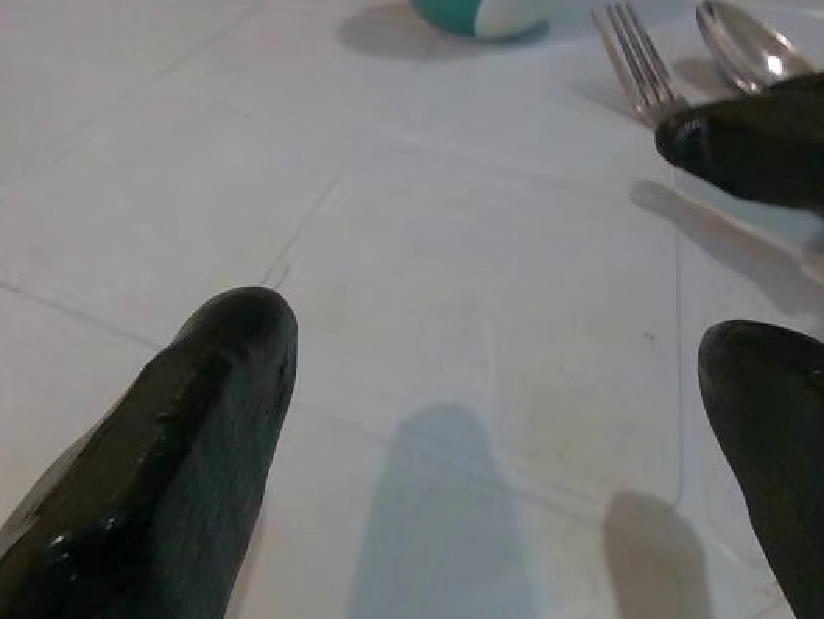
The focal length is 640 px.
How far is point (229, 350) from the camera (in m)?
0.08
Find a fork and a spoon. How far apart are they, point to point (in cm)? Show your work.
Fork: at (647, 83), depth ≈ 24.4 cm
Spoon: at (754, 55), depth ≈ 23.5 cm
Gap in the image plane ≈ 3.8 cm
Depth gap = 24.4 − 23.5 = 0.9 cm
Total distance = √(gap in the image plane² + depth gap²) = √(3.8² + 0.9²) = 3.9 cm
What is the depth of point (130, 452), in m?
0.06
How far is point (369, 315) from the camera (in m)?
0.17
